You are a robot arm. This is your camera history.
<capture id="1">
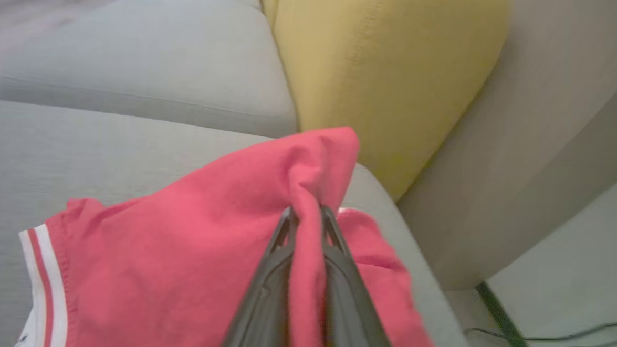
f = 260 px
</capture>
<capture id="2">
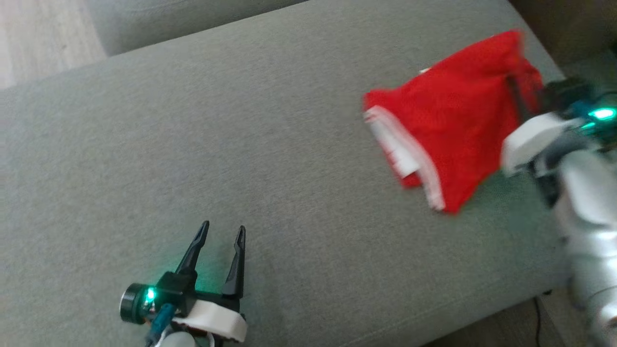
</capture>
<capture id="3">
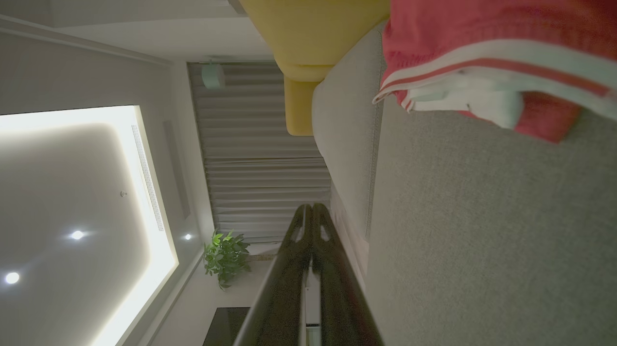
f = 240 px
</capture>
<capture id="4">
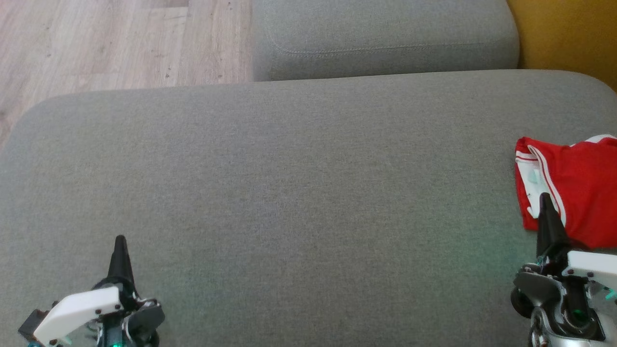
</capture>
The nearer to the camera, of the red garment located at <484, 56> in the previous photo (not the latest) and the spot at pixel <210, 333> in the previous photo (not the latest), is the red garment located at <484, 56> in the previous photo (not the latest).
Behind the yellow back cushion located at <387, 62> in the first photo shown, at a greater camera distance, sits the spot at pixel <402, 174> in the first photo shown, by 19.8 centimeters.
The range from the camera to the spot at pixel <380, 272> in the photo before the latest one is 34.2 centimeters.
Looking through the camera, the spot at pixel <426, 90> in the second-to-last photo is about 15.4 centimeters away.
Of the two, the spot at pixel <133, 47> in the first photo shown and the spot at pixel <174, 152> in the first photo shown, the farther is the spot at pixel <133, 47> in the first photo shown.
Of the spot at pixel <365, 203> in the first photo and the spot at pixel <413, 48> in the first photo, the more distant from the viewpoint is the spot at pixel <413, 48> in the first photo.
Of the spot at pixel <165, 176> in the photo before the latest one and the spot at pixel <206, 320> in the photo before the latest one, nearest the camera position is the spot at pixel <206, 320> in the photo before the latest one.
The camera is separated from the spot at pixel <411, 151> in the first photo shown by 60.5 centimeters.
